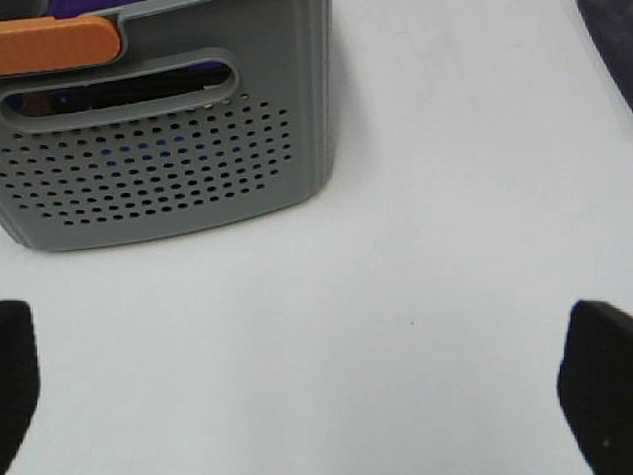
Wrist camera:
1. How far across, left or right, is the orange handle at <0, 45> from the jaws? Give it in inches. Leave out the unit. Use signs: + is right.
-5.1
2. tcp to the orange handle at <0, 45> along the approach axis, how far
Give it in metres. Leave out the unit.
0.191
